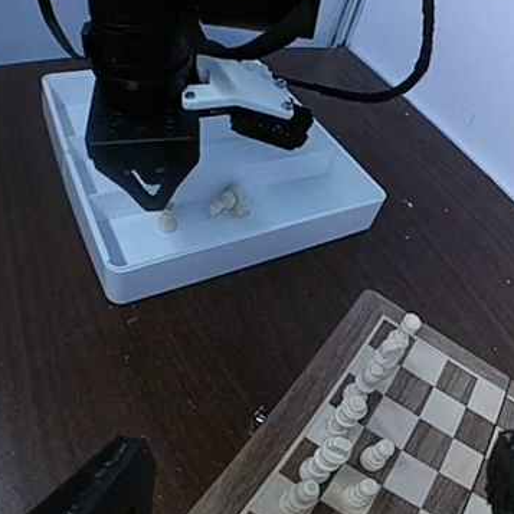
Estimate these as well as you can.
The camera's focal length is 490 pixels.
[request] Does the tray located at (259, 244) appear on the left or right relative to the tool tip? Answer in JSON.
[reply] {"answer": "left"}
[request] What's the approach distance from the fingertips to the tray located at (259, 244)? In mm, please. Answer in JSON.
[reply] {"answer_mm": 282}
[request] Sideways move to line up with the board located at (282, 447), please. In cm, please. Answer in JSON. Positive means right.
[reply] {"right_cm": -1.8}
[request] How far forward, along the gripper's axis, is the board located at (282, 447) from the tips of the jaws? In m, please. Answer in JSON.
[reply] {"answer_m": 0.128}
